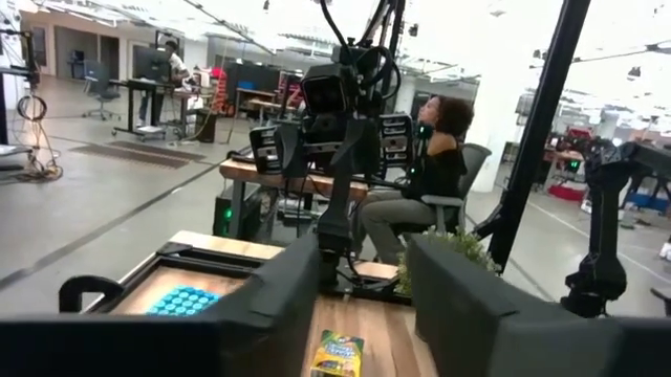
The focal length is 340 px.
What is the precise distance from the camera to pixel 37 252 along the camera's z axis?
2194 millimetres

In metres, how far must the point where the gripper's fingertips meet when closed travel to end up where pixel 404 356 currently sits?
0.573

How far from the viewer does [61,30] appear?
207.71 inches

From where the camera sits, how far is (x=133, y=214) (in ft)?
9.782

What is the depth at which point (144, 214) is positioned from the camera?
301.7 cm

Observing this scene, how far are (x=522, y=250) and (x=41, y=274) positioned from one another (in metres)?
4.134

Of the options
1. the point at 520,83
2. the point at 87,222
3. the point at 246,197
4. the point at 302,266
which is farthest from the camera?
the point at 520,83

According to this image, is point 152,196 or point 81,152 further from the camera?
point 81,152

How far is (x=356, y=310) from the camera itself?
0.715m

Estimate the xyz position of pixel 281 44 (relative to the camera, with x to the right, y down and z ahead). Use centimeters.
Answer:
(-86.5, -226.0, 520.0)

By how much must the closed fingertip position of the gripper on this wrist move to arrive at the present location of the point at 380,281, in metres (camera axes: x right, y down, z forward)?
(0.088, 0.189, 0.677)

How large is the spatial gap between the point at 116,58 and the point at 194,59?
1261 millimetres

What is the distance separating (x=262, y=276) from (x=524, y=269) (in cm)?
371.9

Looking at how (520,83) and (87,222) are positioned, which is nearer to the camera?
(87,222)

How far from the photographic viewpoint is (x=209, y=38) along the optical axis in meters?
5.267

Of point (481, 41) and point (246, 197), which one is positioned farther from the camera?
point (481, 41)

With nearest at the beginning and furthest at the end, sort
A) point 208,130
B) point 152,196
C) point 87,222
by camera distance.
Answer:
point 87,222, point 152,196, point 208,130

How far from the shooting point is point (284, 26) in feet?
16.802

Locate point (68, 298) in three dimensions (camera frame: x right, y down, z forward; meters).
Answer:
(-0.466, 0.187, 0.581)

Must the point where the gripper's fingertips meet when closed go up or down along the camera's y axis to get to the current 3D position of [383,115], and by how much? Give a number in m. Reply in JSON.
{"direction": "up", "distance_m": 0.109}

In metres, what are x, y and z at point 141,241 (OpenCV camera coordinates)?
(-1.482, 0.377, 2.541)

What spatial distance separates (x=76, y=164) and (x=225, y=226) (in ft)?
9.612

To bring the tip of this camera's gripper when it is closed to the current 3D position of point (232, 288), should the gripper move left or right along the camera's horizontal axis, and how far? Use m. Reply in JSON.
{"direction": "left", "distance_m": 0.232}

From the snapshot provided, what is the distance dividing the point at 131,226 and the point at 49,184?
1.299 metres

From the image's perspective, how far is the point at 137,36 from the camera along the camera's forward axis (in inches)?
208.42

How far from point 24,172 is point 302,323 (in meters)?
4.573

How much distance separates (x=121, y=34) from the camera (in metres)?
5.292
